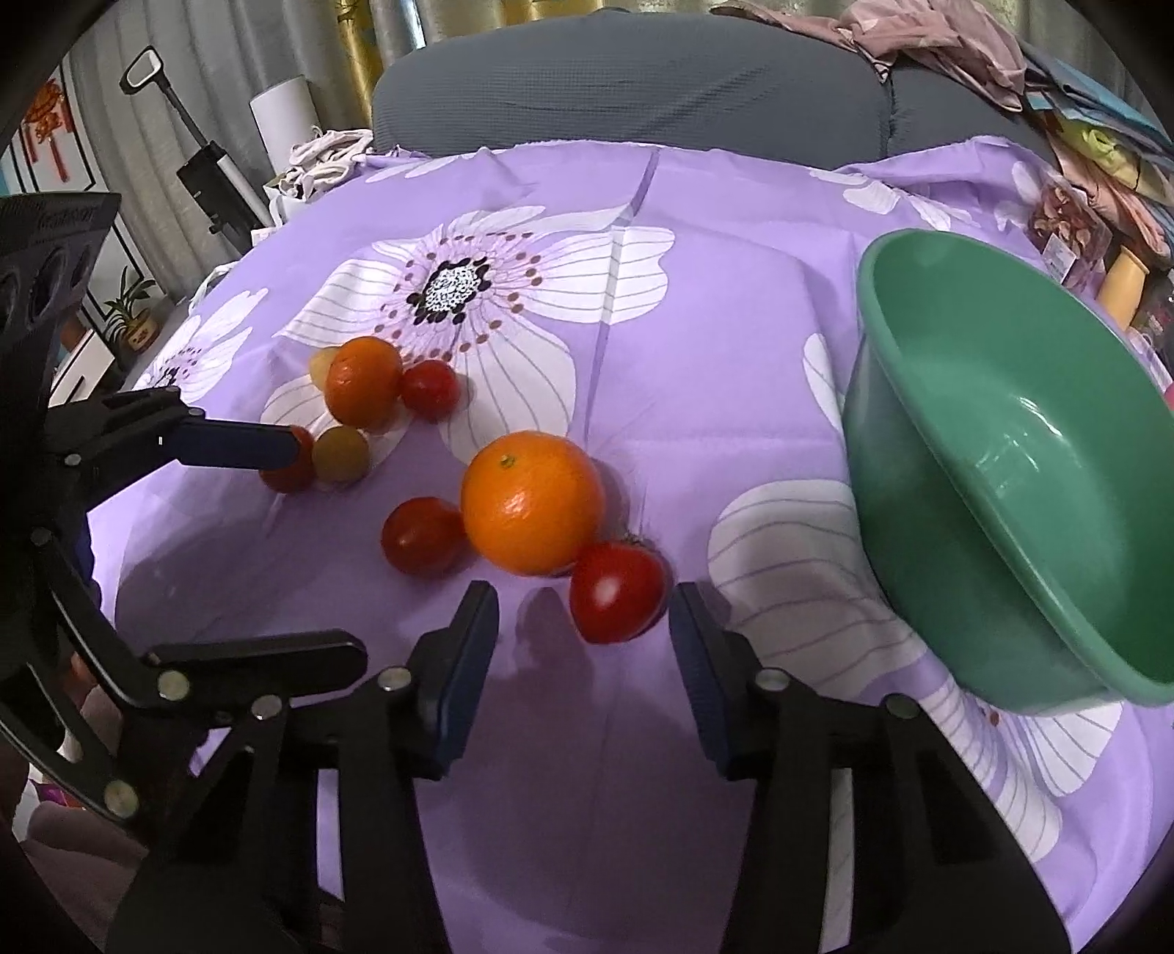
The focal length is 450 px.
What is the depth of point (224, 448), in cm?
13.0
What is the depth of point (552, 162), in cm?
39.0
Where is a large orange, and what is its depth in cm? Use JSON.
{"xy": [533, 503], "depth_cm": 12.3}
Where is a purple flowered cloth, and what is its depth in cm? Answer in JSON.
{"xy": [720, 368], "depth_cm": 16.7}
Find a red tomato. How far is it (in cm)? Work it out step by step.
Position in the image: (615, 593)
Edge pixels: (620, 540), (620, 643)
Apparent size = 643 - 540 = 103 px
Actual size ≈ 3.0 cm
Depth = focal length × actual size / apparent size = 450 × 3.0 / 103 = 13.1 cm
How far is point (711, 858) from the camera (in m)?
0.084
